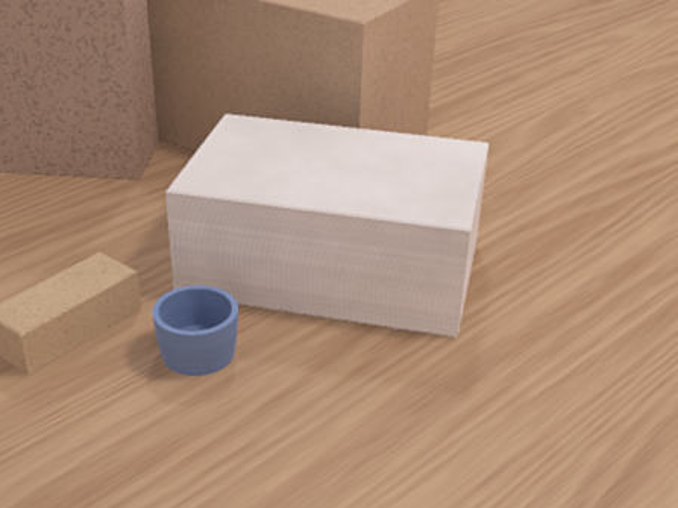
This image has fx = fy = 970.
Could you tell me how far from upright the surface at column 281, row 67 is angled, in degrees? 0°
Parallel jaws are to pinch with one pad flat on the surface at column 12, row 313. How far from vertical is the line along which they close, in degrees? 0°
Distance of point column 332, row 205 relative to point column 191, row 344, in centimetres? 7.9 centimetres
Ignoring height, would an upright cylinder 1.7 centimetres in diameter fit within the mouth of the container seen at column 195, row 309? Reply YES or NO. YES
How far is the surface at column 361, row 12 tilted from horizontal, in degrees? 1°
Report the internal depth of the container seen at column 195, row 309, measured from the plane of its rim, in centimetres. 1.7 centimetres
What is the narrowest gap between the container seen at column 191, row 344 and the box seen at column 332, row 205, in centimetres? 1.9 centimetres
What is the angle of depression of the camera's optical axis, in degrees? 32°
